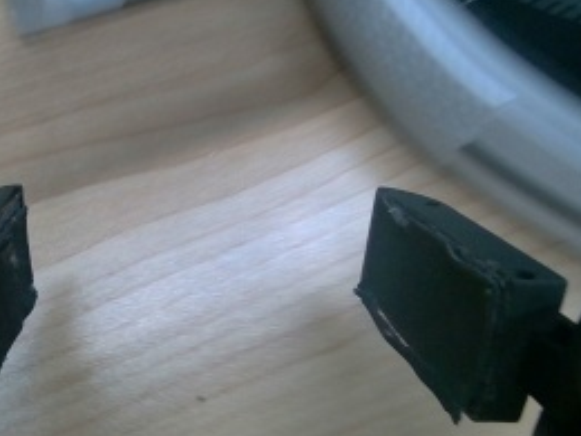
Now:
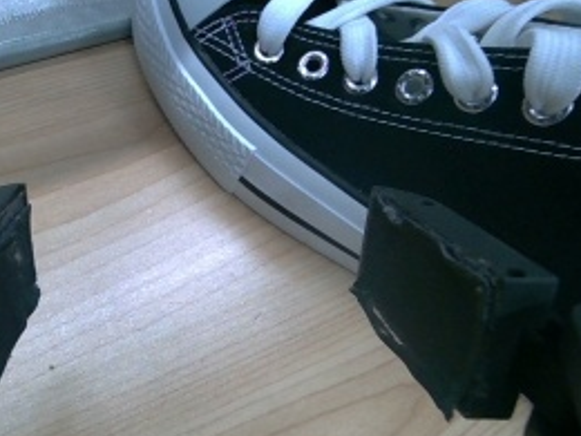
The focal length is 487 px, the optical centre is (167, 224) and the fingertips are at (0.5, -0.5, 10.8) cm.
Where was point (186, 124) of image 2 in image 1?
[380, 71]
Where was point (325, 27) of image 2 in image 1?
out of view
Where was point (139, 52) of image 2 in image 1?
out of view
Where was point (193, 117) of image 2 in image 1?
[394, 62]
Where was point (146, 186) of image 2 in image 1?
[320, 154]
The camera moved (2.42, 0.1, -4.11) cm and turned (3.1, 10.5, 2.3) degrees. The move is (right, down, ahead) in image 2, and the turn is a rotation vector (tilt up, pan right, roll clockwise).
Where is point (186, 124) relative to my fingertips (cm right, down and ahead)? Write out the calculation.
Same point in image 1: (380, 71)
Lens distortion: small
Without the rotation = (380, 71) rotated by (-3.1, -10.5, -2.3) degrees = (273, 101)
Disparity in x = 273 - 186 = 87 px
Pixels from centre = 273 - 167 = 106 px
Depth = (focal length · move right - pixels from centre · move ahead) / disparity = (487 · 2.42 - 106 · (-4.11)) / 87 = (1178.54 - (-435.66)) / 87 = 1614.2 / 87 = 18.6 cm
Right of the camera = (x - centre x) · depth / focal length = (186 - 167) · 18.6 / 487 = 0.7 cm
Down from the camera = (y - centre y) · depth / focal length = (124 - 224) · 18.6 / 487 = -3.8 cm
Offset = (right, down, depth) - fingertips = (0.7, -3.8, 18.6) - (0.5, -0.5, 10.8) = (0.2, -3.3, 7.8) cm
Would the fingertips close on that exact spot? no
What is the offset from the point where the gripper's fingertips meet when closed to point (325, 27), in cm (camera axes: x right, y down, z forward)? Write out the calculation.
Same point in image 1: out of view, so can't triangulate
Estimated depth ≈ 16.0 cm
Right of the camera = (x - centre x) · depth / focal length = (325 - 167) · 16.0 / 487 = 5.2 cm
Down from the camera = (y - centre y) · depth / focal length = (27 - 224) · 16.0 / 487 = -6.5 cm
Offset = (right, down, depth) - fingertips = (5.2, -6.5, 16.0) - (0.5, -0.5, 10.8) = (4.7, -6.0, 5.2) cm
Would the fingertips close on that exact spot? no
